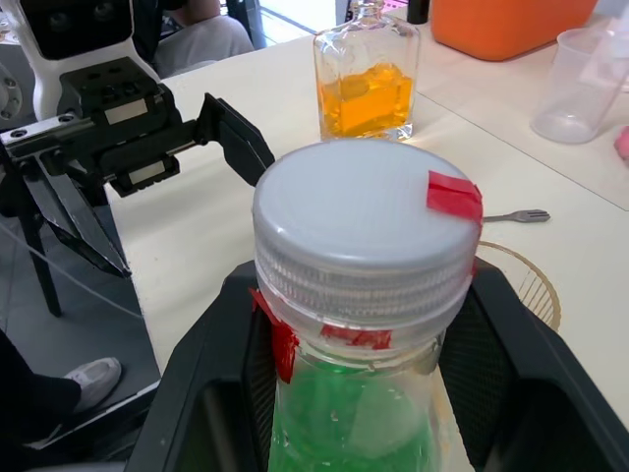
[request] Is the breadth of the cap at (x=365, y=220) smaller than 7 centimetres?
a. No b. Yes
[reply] b. Yes
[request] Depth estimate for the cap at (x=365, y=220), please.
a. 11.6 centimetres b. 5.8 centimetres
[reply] b. 5.8 centimetres
